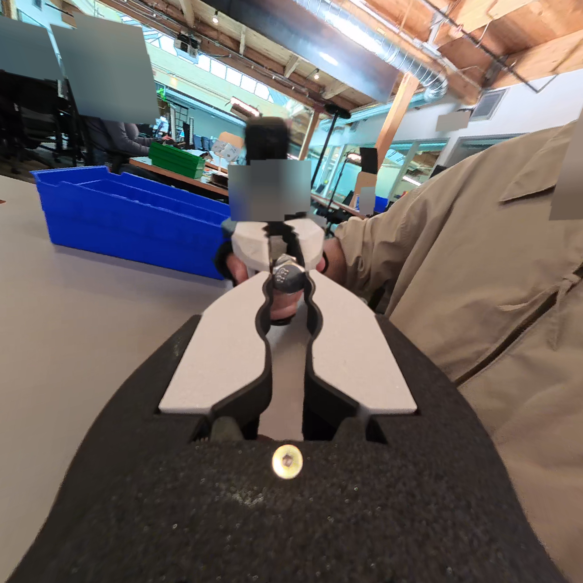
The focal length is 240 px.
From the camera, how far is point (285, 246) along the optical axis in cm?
21.8

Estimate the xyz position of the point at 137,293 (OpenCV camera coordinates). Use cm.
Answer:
(-21.5, 0.3, 34.1)

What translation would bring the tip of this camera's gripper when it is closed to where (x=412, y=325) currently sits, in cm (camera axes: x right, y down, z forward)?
(18.0, 6.0, 21.8)

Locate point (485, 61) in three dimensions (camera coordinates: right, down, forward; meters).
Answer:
(2.727, -3.221, 3.430)

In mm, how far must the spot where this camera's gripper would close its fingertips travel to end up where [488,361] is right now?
279

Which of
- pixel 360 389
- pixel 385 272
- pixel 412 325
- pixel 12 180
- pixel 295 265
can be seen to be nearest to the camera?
pixel 360 389

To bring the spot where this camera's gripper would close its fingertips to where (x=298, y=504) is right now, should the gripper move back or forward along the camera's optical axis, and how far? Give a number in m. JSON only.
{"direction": "back", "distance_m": 0.100}

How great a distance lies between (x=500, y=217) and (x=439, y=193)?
103 millimetres

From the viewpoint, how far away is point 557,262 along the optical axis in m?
0.251

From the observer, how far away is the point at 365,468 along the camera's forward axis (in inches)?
1.89

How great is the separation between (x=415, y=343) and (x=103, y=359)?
375 millimetres

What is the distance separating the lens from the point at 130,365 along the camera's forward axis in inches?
9.46

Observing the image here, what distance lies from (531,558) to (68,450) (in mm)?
241

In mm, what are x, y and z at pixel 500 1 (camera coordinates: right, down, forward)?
(2038, -2832, 2385)

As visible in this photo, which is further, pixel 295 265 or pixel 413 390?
pixel 295 265

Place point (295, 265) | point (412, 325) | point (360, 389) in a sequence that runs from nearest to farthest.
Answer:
1. point (360, 389)
2. point (295, 265)
3. point (412, 325)

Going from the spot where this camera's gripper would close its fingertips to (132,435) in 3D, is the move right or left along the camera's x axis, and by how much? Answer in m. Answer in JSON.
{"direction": "left", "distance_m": 0.036}

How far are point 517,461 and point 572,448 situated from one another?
0.044 m

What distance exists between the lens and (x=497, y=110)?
11.161ft

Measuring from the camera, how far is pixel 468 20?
2703 mm

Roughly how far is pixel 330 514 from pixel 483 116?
5.190m

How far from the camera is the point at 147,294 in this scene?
1.145 feet

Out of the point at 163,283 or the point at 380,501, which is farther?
the point at 163,283

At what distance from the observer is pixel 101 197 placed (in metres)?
0.349

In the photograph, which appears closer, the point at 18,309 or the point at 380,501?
the point at 380,501

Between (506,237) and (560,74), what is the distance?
4563 millimetres

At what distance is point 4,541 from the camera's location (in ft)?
0.417
